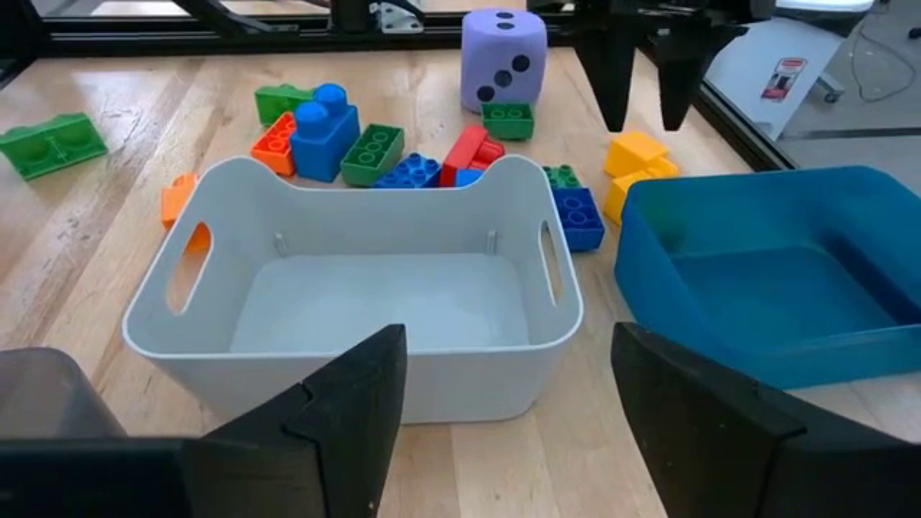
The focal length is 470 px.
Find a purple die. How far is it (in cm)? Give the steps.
Position in the image: (504, 41)
Endpoints: (462, 60), (544, 60)
Size in the image = 544 − 462 = 82 px
Actual size ≈ 7.7 cm
Depth = focal length × actual size ÷ size in the image = 470 × 7.7 ÷ 82 = 44.1 cm
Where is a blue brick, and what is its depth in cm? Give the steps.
Position in the image: (324, 137)
Endpoints: (319, 179), (332, 83)
Size in the image = √((332 − 319)² + (179 − 83)²) = 97 px
Actual size ≈ 7.9 cm
Depth = focal length × actual size ÷ size in the image = 470 × 7.9 ÷ 97 = 38.3 cm
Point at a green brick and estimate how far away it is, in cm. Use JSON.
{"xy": [43, 148], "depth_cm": 37.5}
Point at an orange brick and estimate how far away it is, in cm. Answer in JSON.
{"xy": [269, 151], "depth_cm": 38.2}
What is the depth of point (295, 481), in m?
0.05
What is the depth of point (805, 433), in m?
0.06
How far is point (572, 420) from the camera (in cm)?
25.1
